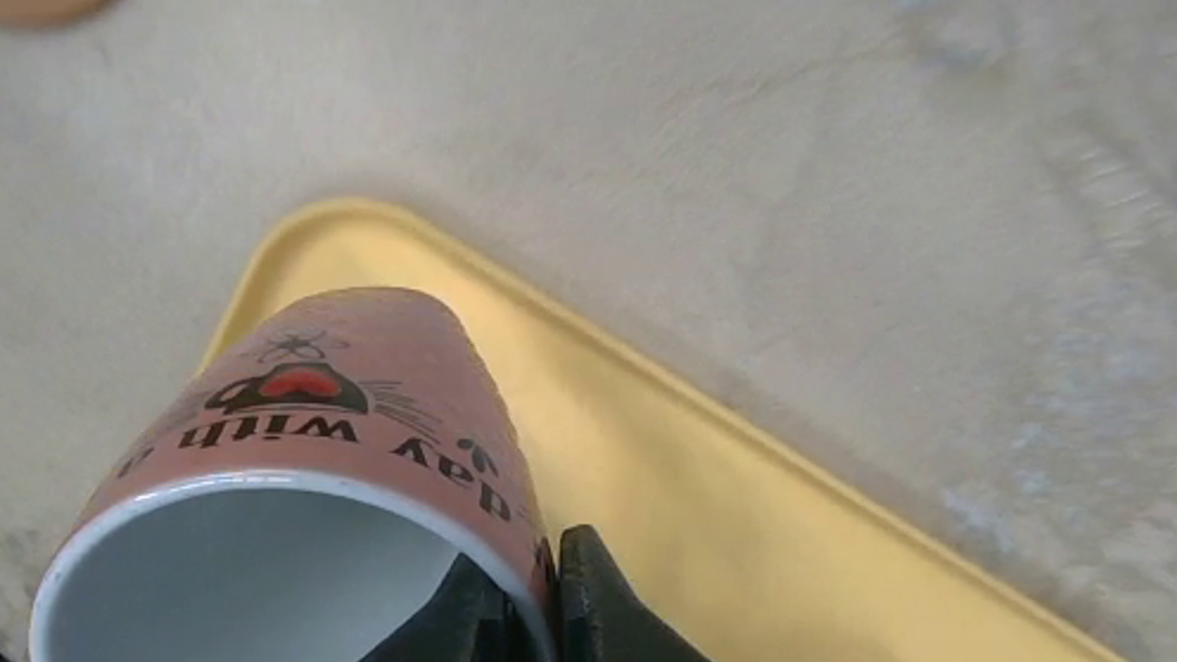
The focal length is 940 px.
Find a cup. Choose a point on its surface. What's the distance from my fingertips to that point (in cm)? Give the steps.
Where the fingertips would meet: at (535, 541), depth ≈ 15.0 cm
Cup: at (259, 530), depth ≈ 16.7 cm
Ahead = object depth - fingertip depth = 16.7 - 15.0 = 1.7 cm
Right of the fingertips ≈ -5.0 cm
Down from the fingertips ≈ 0.0 cm
Total distance = √(ahead² + right² + down²) = √(1.7² + (-5.0)² + 0.0²) = 5.3 cm
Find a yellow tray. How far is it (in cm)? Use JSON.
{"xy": [798, 584], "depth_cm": 28.5}
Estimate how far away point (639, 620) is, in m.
0.102
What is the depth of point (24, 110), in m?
0.262
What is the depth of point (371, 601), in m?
0.182
